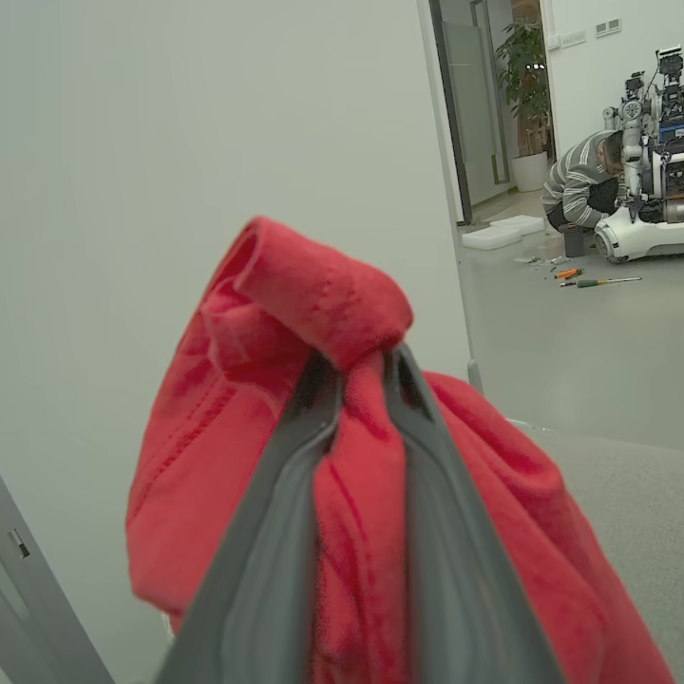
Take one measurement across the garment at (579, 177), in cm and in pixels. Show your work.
True size ~ 48.4 cm
Edges: (573, 147), (590, 227)
Size in the image = sqrt((590 - 573)**2 + (227 - 147)**2) = 82 px
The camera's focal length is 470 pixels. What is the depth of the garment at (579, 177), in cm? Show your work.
Distance = focal length * true size / size in the image = 470 * 48.4 / 82 = 277.4 cm
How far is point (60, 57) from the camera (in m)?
0.486
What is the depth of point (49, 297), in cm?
49.0
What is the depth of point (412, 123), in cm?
97.4
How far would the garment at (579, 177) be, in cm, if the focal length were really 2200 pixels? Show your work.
Distance = focal length * true size / size in the image = 2200 * 48.4 / 82 = 1298.5 cm
